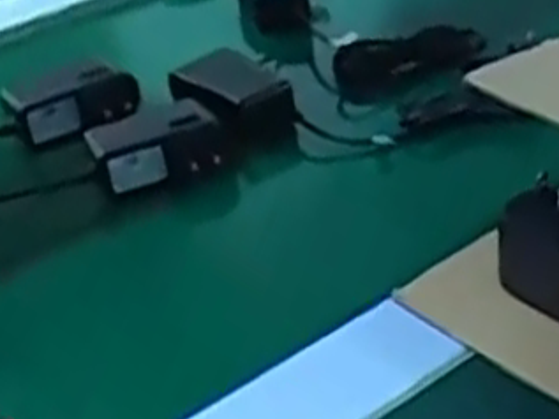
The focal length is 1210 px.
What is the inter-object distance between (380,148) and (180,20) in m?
0.316

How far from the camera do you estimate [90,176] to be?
2.119 ft

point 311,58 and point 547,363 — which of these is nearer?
point 547,363

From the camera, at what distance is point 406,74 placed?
29.71 inches

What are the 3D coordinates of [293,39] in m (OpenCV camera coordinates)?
(0.010, -0.113, 0.807)

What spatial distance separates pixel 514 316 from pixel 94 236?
241mm

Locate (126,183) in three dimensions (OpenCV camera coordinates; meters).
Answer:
(-0.082, -0.014, 0.658)

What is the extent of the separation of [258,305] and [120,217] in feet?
0.347

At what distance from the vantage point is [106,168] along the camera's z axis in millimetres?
644

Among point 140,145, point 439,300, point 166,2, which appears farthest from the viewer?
point 166,2

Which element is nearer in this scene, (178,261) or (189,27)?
(178,261)

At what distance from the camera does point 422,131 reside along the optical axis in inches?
26.89

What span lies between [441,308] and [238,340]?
0.197m

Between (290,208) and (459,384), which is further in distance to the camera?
(290,208)

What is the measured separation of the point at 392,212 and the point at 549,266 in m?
0.197

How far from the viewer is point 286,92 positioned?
68.8cm

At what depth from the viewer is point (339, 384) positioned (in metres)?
0.503

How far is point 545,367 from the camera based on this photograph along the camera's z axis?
0.489 m

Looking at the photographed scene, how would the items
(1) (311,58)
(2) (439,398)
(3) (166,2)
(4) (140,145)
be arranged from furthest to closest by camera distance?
1. (3) (166,2)
2. (1) (311,58)
3. (4) (140,145)
4. (2) (439,398)

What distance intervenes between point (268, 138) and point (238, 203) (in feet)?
0.151

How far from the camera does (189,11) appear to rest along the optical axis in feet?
3.043

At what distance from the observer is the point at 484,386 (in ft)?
1.588

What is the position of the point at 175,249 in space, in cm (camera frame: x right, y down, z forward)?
(-5.9, 2.3, 69.6)
